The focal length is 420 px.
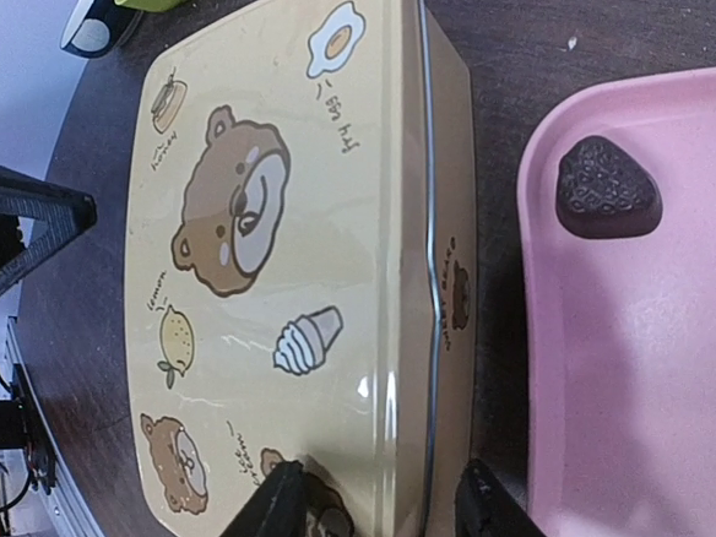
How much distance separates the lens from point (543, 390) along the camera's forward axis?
0.105 metres

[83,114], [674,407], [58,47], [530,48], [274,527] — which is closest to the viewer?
[274,527]

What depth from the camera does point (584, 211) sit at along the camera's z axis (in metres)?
0.100

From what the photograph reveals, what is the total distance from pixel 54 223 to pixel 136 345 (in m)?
0.072

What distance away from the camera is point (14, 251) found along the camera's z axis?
0.165 m

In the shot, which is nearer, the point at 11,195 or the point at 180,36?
the point at 11,195

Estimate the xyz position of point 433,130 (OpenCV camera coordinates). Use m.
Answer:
(0.018, -0.034, 0.097)

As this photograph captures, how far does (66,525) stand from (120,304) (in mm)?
304

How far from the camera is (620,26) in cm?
10.9

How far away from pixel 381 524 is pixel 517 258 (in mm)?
88

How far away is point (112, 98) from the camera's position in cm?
33.9

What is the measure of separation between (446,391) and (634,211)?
0.069 m

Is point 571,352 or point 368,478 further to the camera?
point 571,352

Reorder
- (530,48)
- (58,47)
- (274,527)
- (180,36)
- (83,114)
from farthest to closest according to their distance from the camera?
(58,47), (83,114), (180,36), (530,48), (274,527)

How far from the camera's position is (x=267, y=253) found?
0.342 ft

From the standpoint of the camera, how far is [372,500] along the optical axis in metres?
0.082

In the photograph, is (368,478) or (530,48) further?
(530,48)

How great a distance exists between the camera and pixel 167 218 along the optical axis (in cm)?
13.0

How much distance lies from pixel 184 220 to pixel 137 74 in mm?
283

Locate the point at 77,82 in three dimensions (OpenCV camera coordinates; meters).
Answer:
(-0.389, -0.251, 0.443)

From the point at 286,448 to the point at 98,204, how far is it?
314mm

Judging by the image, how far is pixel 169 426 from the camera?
0.127 meters

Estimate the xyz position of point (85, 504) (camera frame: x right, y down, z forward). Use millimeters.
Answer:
(-258, 223, 291)
